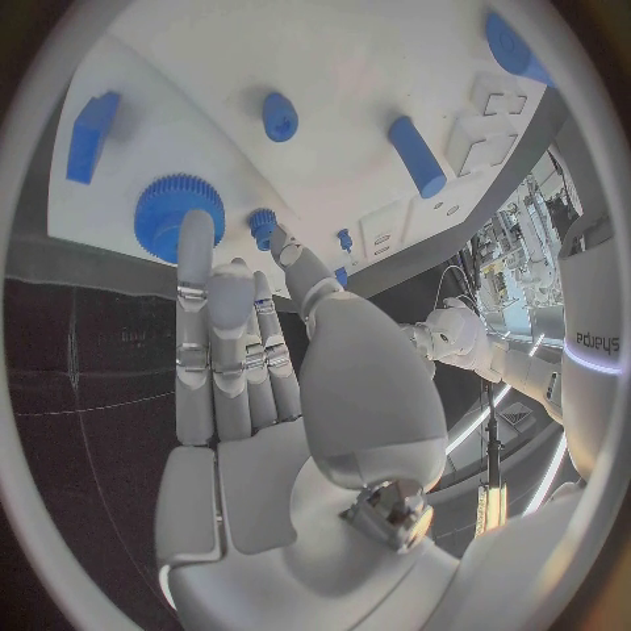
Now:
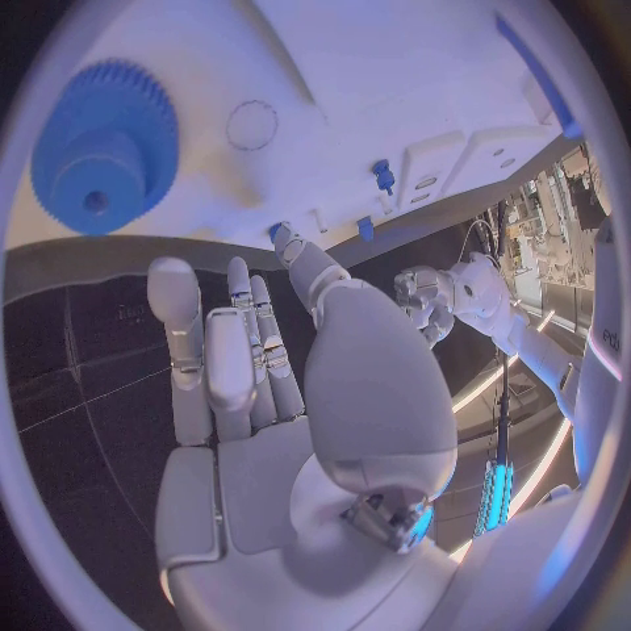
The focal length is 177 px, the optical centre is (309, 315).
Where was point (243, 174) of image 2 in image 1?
[253, 240]
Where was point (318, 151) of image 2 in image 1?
[298, 228]
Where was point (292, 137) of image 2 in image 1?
[282, 221]
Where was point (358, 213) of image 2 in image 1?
[334, 265]
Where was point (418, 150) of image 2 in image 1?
[367, 219]
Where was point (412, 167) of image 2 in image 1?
[365, 231]
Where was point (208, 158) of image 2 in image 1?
[234, 230]
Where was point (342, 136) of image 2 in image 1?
[312, 218]
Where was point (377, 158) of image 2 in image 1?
[340, 229]
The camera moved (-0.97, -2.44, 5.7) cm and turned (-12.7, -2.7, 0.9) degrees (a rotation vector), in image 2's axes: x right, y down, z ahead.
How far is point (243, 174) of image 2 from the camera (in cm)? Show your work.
In image 1: (253, 240)
Lens distortion: too large to triangulate
Depth ~ 8.2 cm
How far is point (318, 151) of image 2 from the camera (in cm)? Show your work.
In image 1: (298, 228)
Lens distortion: too large to triangulate
Depth ~ 8.6 cm
